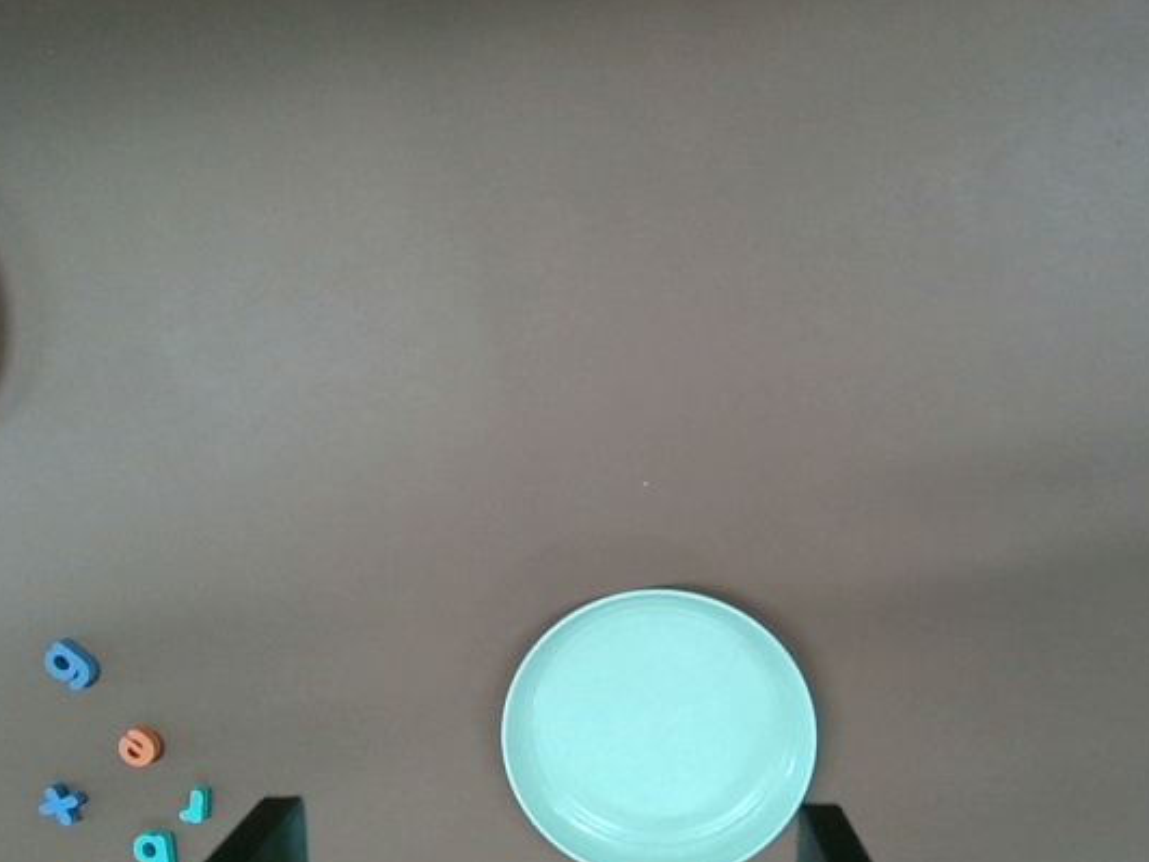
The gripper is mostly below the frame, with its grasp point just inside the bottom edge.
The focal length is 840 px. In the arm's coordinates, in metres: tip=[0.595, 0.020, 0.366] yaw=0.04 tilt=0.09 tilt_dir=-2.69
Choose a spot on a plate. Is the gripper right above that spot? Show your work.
Plate: pixel (659, 718)
Going straight down, the gripper lands at: (637, 525)
Error right in the picture ≈ 0.013 m
Error up in the picture ≈ -0.128 m
Picture right, in the arm's axes = (cos(yaw), sin(yaw)) = (cos(0.04), sin(0.04)) = (0.999, 0.040)
Picture up, in the arm's axes = (-sin(yaw), cos(yaw)) = (-0.040, 0.999)
Move = error right × picture right + error up × picture up = 0.013 × (0.999, 0.040) + (-0.128) × (-0.040, 0.999) = (0.018, -0.127) m
Target = tip + move = (0.595, 0.020) + (0.018, -0.127) = (0.613, -0.107) m
Length of the move = √(0.018² + (-0.127)²) = 0.128 m
Lined up (within 0.02 m)? 0.128 ≥ 0.02, so no
